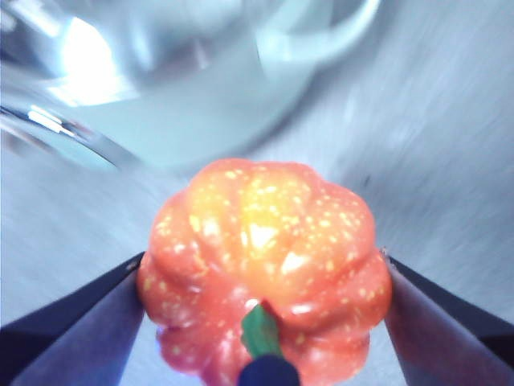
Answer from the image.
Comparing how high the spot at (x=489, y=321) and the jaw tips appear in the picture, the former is lower.
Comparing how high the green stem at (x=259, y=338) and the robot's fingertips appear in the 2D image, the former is lower.
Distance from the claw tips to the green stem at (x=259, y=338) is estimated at 4.9 centimetres.
